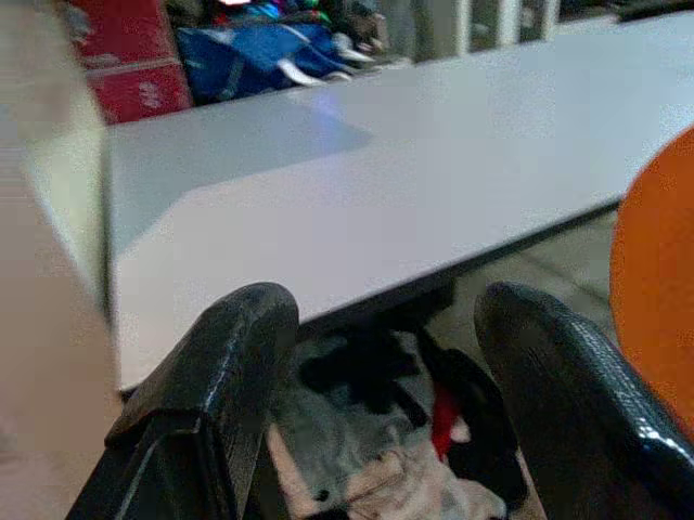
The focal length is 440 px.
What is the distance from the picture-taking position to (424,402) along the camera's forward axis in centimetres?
81.4

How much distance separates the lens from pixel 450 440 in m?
0.79

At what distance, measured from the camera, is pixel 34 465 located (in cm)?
36.3

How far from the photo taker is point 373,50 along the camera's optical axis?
1.27 m

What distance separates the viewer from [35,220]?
27.3 centimetres

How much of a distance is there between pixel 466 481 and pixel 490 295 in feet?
2.42

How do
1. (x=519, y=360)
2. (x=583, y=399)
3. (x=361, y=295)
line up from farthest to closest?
(x=361, y=295) > (x=519, y=360) > (x=583, y=399)

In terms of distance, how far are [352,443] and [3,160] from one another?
0.61 metres

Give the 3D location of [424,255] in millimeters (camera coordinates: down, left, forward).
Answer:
(-1, -50, 301)

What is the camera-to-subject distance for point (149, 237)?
360 mm

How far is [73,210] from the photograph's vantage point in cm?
32.5

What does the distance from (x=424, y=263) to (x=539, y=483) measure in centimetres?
21.7

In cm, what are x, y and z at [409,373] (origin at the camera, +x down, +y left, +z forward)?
(22.6, -11.3, 85.4)

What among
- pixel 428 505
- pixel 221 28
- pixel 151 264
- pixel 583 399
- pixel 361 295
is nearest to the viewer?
pixel 583 399

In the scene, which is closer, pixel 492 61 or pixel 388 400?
pixel 388 400

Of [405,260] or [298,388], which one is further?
[298,388]

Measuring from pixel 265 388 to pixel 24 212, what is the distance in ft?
0.87

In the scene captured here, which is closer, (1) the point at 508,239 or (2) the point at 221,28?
(1) the point at 508,239

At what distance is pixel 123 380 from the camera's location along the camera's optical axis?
21.9 cm

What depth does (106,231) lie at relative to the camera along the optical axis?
16.08 inches

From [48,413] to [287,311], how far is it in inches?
13.55

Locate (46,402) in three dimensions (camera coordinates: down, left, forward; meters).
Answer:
(0.112, 0.233, 0.334)

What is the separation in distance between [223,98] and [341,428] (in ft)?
2.34
